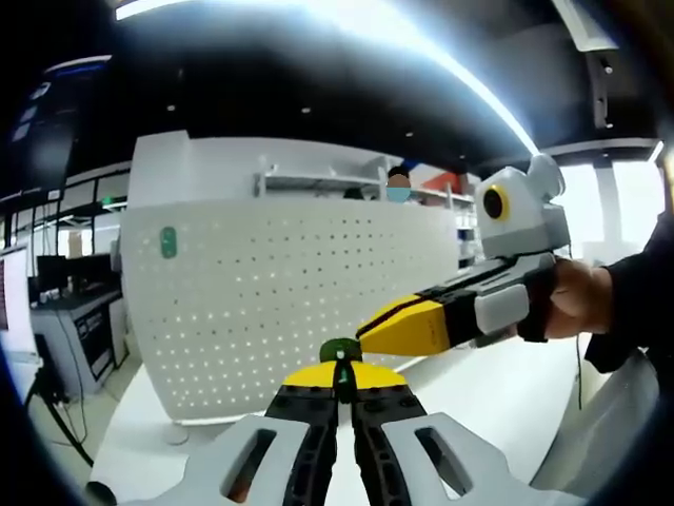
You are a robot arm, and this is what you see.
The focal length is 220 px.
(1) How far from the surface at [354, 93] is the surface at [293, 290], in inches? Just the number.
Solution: 100.0
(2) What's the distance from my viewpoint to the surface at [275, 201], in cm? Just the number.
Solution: 32.1
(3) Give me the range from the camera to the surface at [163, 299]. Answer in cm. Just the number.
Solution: 24.2
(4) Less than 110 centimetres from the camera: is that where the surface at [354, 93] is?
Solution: No
